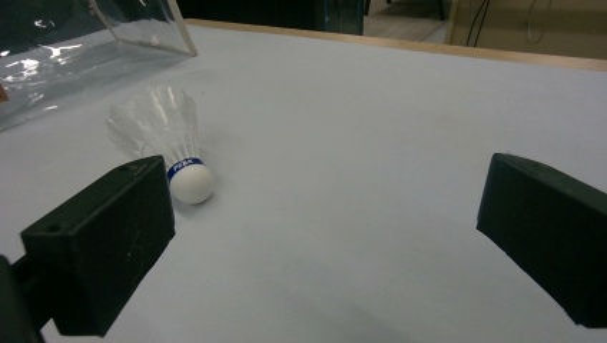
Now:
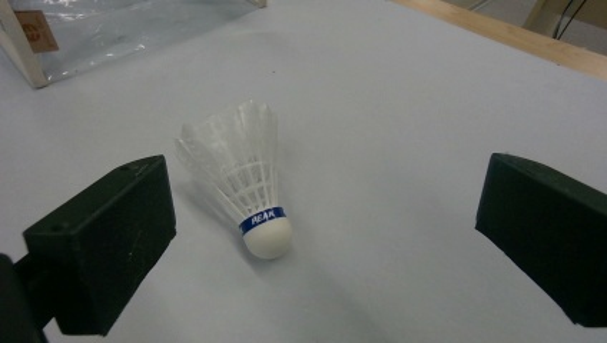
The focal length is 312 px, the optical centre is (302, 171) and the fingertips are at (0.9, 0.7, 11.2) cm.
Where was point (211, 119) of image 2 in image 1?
[133, 99]
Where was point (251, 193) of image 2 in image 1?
[172, 150]
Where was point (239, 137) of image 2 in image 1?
[158, 109]
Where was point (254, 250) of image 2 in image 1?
[177, 195]
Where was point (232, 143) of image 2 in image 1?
[152, 113]
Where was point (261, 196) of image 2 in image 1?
[181, 151]
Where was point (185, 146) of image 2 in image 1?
[114, 124]
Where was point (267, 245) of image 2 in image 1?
[187, 189]
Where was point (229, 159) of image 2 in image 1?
[152, 125]
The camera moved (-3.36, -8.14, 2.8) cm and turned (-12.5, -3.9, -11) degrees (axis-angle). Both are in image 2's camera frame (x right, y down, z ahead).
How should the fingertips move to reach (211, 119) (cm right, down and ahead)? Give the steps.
Match in image 1: (133, 99)
Lens distortion: small
Without the rotation = (133, 99) rotated by (12.5, 3.9, 11) degrees = (170, -5)
Shift in y = -5 - 119 = -124 px
Pixels from centre = -5 - 171 = -176 px
Depth = (focal length · move down - pixels from centre · move ahead) / shift = (312 · (-8.14) - (-176) · 2.8) / (-124) = (-2539.68 - (-492.8)) / (-124) = -2046.88 / (-124) = 16.5 cm
Right of the camera = (x - centre x) · depth / focal length = (211 - 302) · 16.5 / 312 = -4.8 cm
Down from the camera = (y - centre y) · depth / focal length = (119 - 171) · 16.5 / 312 = -2.8 cm
From the fingertips = (right, down, depth) - fingertips = (-4.8, -2.8, 16.5) - (0.9, 0.7, 11.2) = (-5.7, -3.5, 5.3) cm
Would closing now pinch that exact spot? no
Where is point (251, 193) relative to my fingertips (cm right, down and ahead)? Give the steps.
Match in image 1: (172, 150)
Lens distortion: small
Without the rotation = (172, 150) rotated by (12.5, 3.9, 11) degrees = (204, 58)
Shift in y = 58 - 193 = -135 px
Pixels from centre = 58 - 171 = -113 px
Depth = (focal length · move down - pixels from centre · move ahead) / shift = (312 · (-8.14) - (-113) · 2.8) / (-135) = (-2539.68 - (-316.4)) / (-135) = -2223.28 / (-135) = 16.5 cm
Right of the camera = (x - centre x) · depth / focal length = (251 - 302) · 16.5 / 312 = -2.7 cm
Down from the camera = (y - centre y) · depth / focal length = (193 - 171) · 16.5 / 312 = 1.2 cm
From the fingertips = (right, down, depth) - fingertips = (-2.7, 1.2, 16.5) - (0.9, 0.7, 11.2) = (-3.6, 0.5, 5.3) cm
Would closing now pinch that exact spot? no
